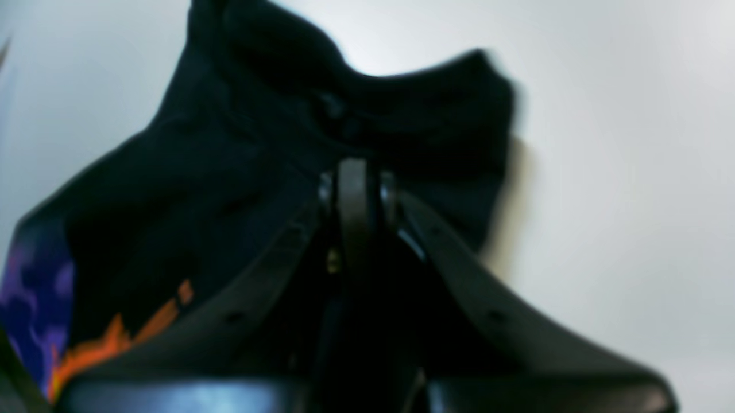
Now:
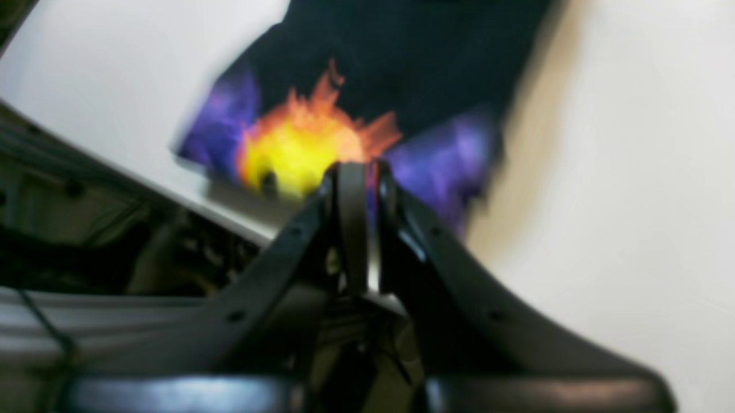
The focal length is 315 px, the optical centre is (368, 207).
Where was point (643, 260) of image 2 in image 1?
out of view
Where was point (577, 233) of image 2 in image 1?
out of view
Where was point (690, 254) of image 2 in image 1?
out of view
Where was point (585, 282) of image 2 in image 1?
out of view
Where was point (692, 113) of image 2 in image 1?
out of view
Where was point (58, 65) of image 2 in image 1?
out of view
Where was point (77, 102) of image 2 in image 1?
out of view
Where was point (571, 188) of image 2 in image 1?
out of view
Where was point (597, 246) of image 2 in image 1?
out of view
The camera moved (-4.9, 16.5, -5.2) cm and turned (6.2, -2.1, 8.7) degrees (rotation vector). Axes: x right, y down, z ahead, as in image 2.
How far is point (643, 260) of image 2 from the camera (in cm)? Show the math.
In image 1: out of view, so can't triangulate
Estimated depth ~ 15.0 cm
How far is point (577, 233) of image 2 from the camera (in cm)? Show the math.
In image 1: out of view, so can't triangulate
Estimated depth ~ 16.1 cm
